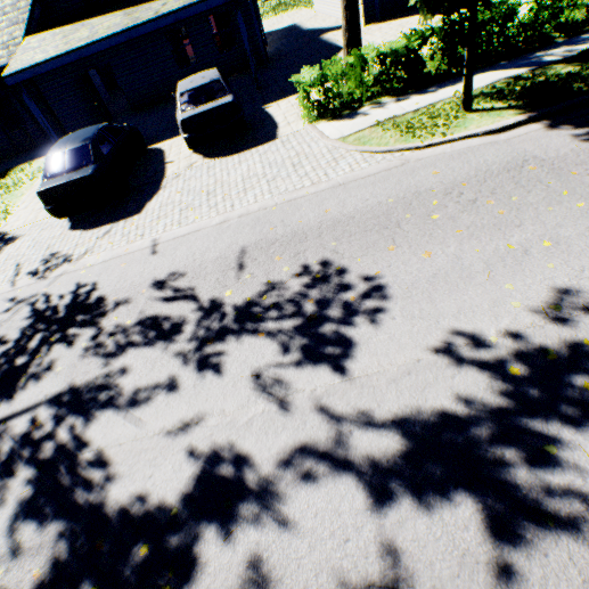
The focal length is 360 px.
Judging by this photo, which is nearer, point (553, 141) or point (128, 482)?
point (128, 482)

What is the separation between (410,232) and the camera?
584cm

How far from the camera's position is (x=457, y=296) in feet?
15.6

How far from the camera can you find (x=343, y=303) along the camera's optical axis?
511 centimetres

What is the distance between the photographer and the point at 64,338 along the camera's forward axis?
237 inches

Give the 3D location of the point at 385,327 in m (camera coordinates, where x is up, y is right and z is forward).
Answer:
(-0.41, 1.12, 4.67)

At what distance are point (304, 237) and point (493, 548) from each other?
474cm

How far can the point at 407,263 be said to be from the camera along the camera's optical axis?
5379mm

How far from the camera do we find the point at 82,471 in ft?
13.7

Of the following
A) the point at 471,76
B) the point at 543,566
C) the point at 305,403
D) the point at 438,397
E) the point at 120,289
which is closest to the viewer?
the point at 543,566

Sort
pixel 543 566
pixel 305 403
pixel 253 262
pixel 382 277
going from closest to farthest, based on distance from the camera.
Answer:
pixel 543 566 → pixel 305 403 → pixel 382 277 → pixel 253 262

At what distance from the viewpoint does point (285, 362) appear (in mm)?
4628

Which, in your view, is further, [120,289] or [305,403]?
[120,289]

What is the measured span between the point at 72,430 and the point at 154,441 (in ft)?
4.32

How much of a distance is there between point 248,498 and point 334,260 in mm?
3533

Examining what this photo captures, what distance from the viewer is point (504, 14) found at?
9.38 m

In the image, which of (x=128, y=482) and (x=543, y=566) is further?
(x=128, y=482)

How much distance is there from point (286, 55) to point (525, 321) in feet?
58.8

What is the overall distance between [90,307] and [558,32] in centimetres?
1325

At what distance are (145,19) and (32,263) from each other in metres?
9.54

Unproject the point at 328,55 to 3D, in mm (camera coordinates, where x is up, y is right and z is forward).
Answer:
(10053, 1397, 15236)

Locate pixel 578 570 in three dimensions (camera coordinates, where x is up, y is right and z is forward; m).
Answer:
(-1.97, 2.01, 2.81)

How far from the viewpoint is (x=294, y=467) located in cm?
371
